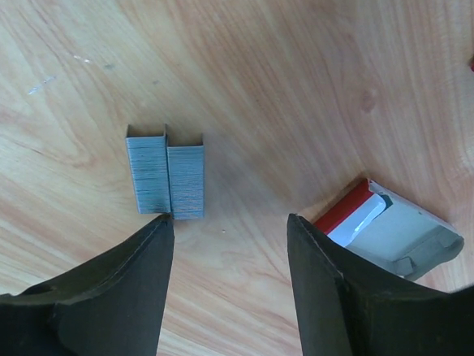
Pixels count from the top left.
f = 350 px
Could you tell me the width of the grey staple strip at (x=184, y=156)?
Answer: ~1.3 cm
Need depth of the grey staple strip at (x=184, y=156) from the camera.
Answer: ~12.2 cm
